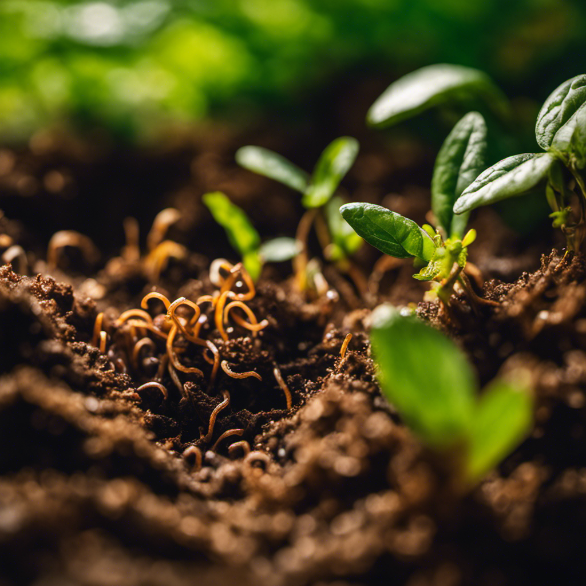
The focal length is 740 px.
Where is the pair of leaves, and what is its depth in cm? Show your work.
Location: (446, 393)
Edge pixels: (372, 324), (509, 451)
Size in the image = √((509 − 372)² + (451 − 324)²) = 187 px
Actual size ≈ 2.8 cm
Distance from the camera = focal length × actual size / size in the image = 740 × 2.8 / 187 = 11.1 cm
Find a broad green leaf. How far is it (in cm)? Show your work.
Location: (435, 92)
Edge pixels: (371, 106), (494, 84)
Size in the image = √((494 − 371)² + (106 − 84)²) = 125 px
Actual size ≈ 3.1 cm
Distance from the camera = focal length × actual size / size in the image = 740 × 3.1 / 125 = 18.4 cm
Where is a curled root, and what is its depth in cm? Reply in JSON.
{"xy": [174, 357], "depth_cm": 15.4}
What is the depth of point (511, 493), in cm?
11.9
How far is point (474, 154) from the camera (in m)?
0.15
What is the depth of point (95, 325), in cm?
15.9
